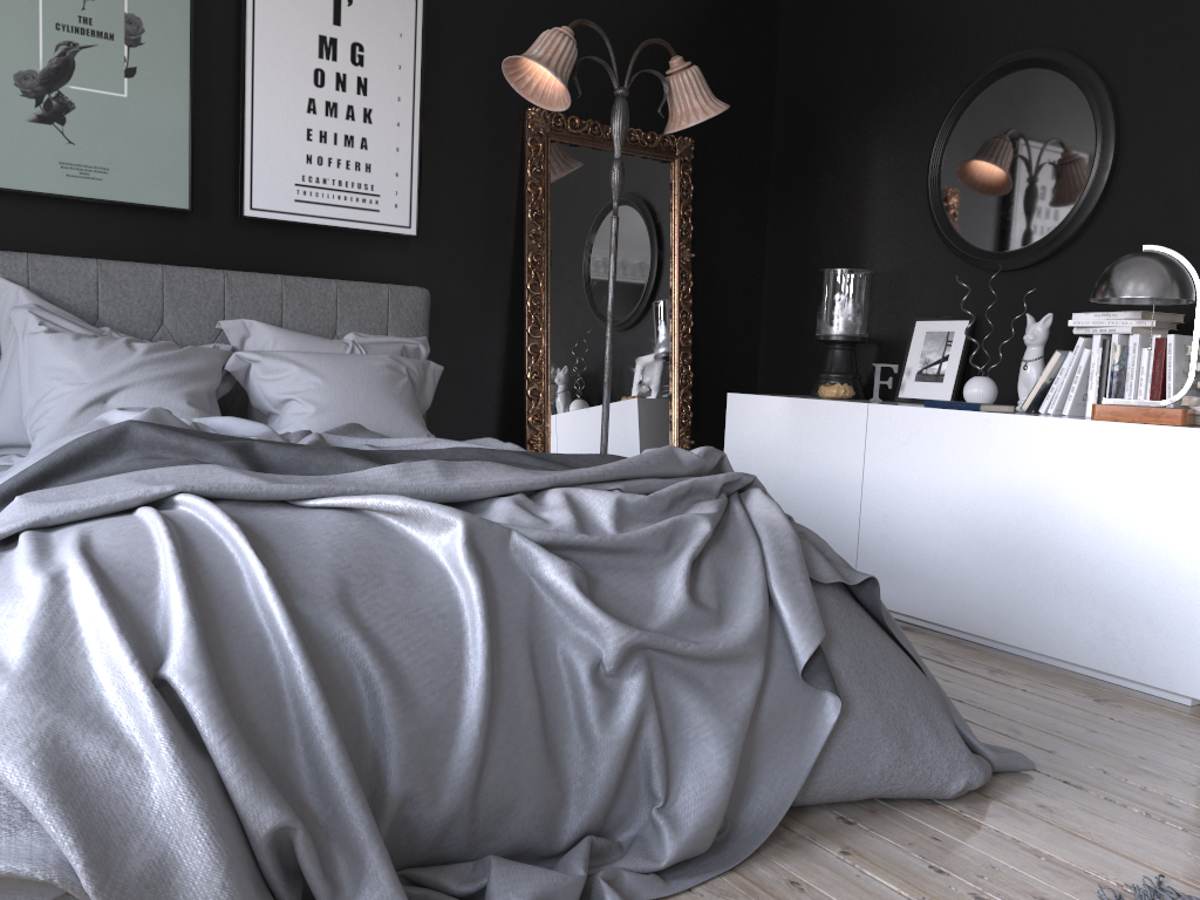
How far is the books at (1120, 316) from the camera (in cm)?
386.0
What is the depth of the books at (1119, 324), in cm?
384.7
